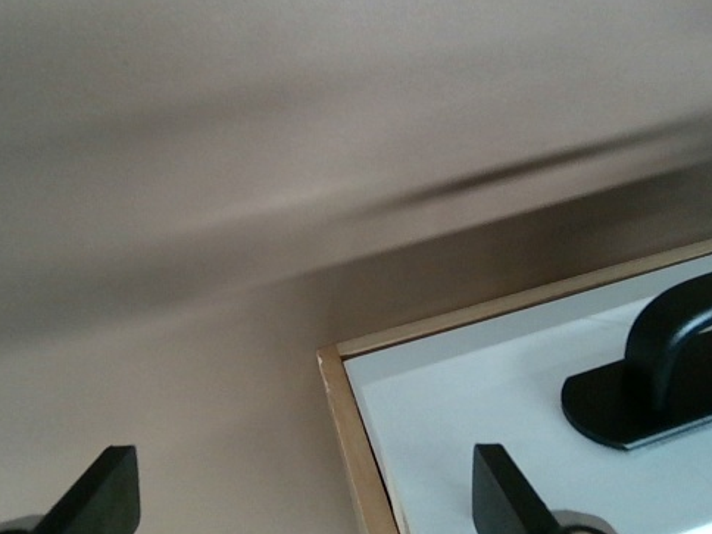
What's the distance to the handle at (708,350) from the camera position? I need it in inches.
Approximately 10.8 inches
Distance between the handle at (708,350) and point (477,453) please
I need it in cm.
Approximately 18.7 centimetres
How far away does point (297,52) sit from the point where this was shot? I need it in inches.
Approximately 9.8 inches
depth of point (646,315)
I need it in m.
Approximately 0.239 metres
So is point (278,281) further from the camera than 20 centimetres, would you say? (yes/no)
Yes
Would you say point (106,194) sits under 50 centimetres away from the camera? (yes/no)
Yes
